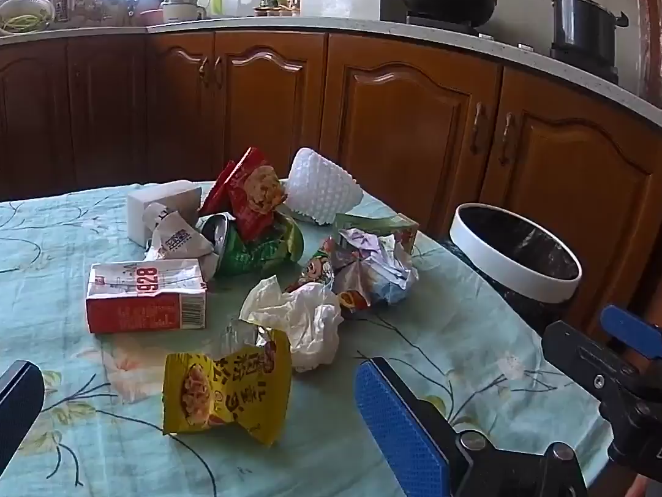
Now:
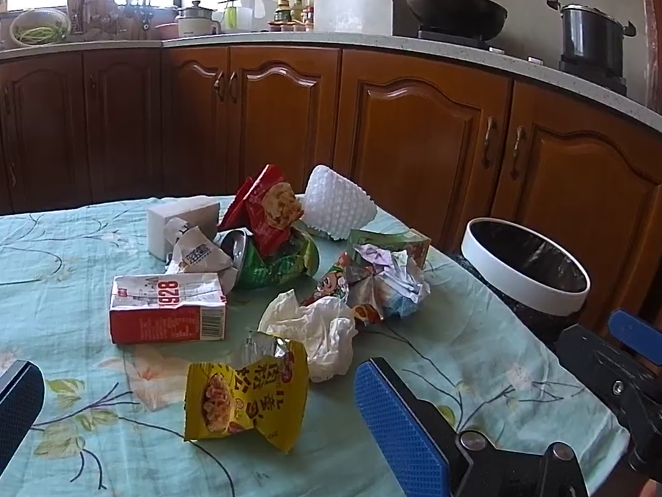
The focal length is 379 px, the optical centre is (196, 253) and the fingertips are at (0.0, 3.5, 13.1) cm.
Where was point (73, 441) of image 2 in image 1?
[50, 436]
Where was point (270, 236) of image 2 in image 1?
[253, 221]
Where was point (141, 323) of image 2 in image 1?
[119, 312]
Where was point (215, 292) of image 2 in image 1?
[195, 278]
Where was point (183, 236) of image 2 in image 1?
[162, 221]
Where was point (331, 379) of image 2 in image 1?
[315, 368]
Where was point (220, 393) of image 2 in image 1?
[199, 385]
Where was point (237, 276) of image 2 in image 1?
[218, 262]
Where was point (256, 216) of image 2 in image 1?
[238, 200]
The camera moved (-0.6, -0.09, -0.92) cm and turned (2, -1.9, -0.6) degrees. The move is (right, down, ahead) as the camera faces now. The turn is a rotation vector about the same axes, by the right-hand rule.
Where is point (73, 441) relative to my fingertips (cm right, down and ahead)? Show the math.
Same point in image 1: (50, 436)
Lens distortion: too large to triangulate
Depth by eye ~ 18.6 cm
Right of the camera ~ -6.9 cm
Down from the camera ~ 10.6 cm
From the fingertips = (right, down, depth) - fingertips = (-6.9, 10.6, 18.6) - (0.0, 3.5, 13.1) = (-6.9, 7.1, 5.5) cm
Would closing now pinch that exact spot? no
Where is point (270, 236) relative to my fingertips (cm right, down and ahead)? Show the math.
Same point in image 1: (253, 221)
Lens distortion: small
Without the rotation = (253, 221) rotated by (-2, 1.9, 0.6) degrees = (266, 235)
Disparity in x = 266 - 270 = -4 px, too small to triangulate
Depth by eye ~ 33.0 cm
Right of the camera ~ 6.6 cm
Down from the camera ~ -1.5 cm
From the fingertips = (right, down, depth) - fingertips = (6.6, -1.5, 33.0) - (0.0, 3.5, 13.1) = (6.6, -5.0, 19.9) cm
Would closing now pinch that exact spot? no
